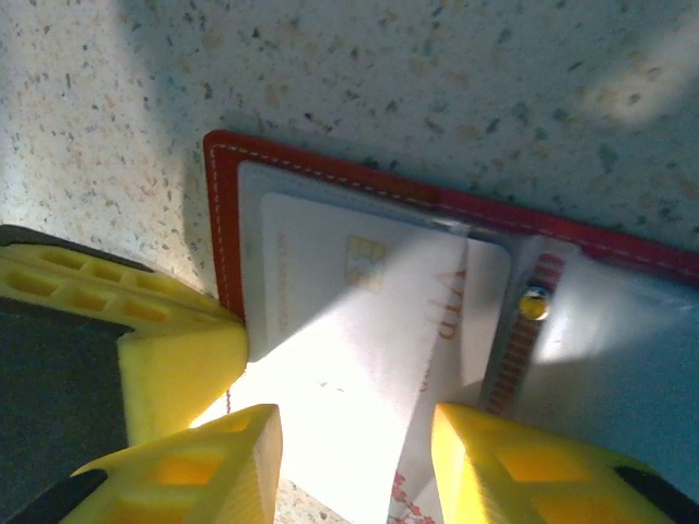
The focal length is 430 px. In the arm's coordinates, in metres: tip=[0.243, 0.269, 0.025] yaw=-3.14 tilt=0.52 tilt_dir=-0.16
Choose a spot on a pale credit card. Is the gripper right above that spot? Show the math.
Pale credit card: at (365, 288)
Spot straight below the gripper: (377, 399)
Gap right in the picture ~ -0.002 m
Gap up in the picture ~ 0.029 m
Picture right, in the arm's axes = (cos(yaw), sin(yaw)) = (cos(-3.14), sin(-3.14)) = (-1.000, -0.002)
Picture up, in the arm's axes = (-sin(yaw), cos(yaw)) = (0.002, -1.000)
Move = gap right * picture right + gap up * picture up = -0.002 * (-1.000, -0.002) + 0.029 * (0.002, -1.000) = (0.002, -0.029) m
Target = tip + move = (0.243, 0.269) + (0.002, -0.029) = (0.245, 0.240) m
Distance to move = sqrt(0.002**2 + (-0.029)**2) = 0.029 m
Lined up (within 0.02 m)? 0.029 >= 0.02, so no
